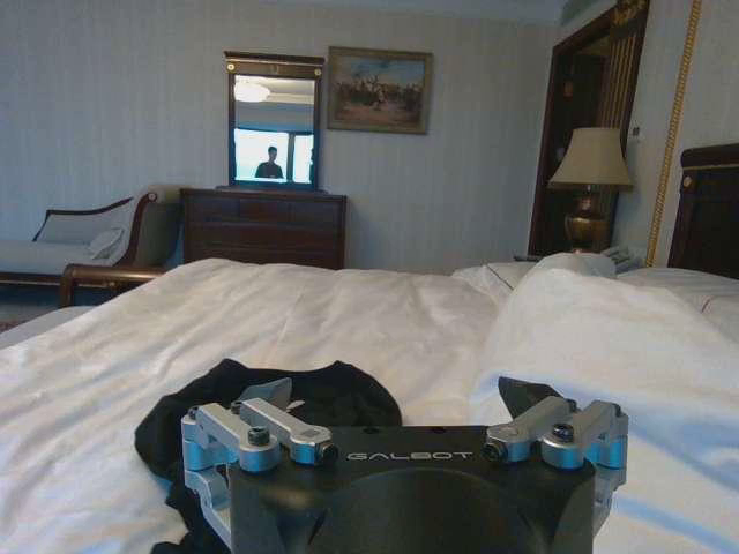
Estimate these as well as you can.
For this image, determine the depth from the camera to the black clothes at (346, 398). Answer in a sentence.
From the viewpoint of this photo, the black clothes at (346, 398) are 0.65 meters away.

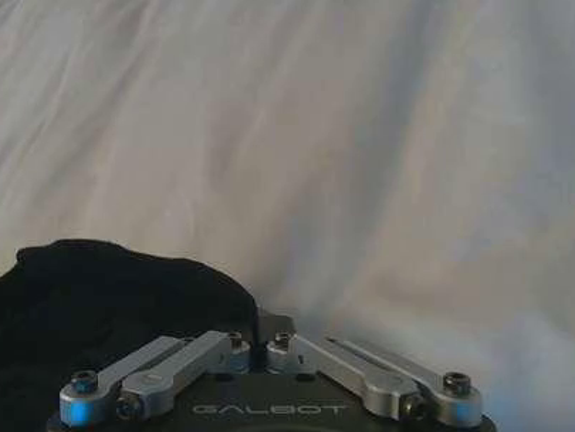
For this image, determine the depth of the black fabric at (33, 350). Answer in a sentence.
From the viewpoint of this photo, the black fabric at (33, 350) is 0.27 meters away.

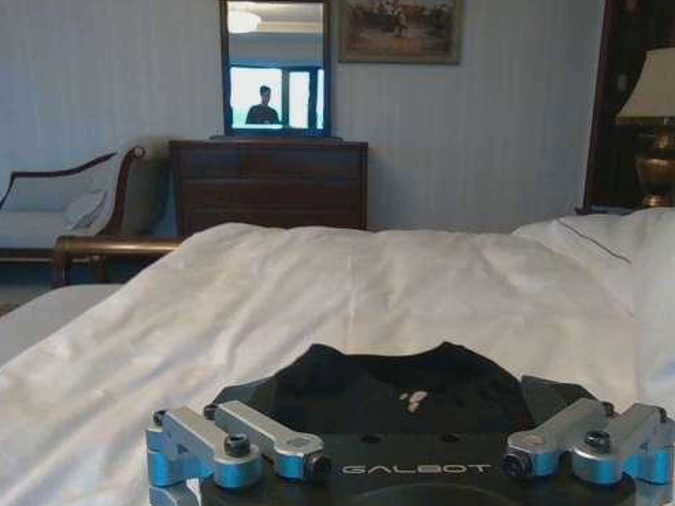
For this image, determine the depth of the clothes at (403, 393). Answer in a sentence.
From the viewpoint of this photo, the clothes at (403, 393) are 0.62 meters away.

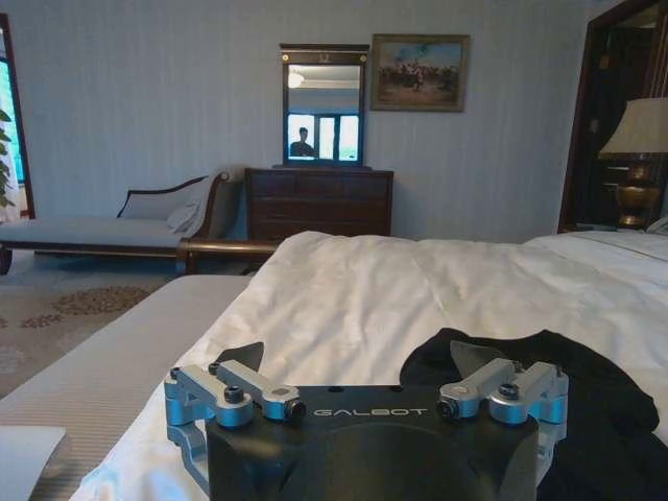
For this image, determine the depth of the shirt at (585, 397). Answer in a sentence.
From the viewpoint of this photo, the shirt at (585, 397) is 0.46 meters away.

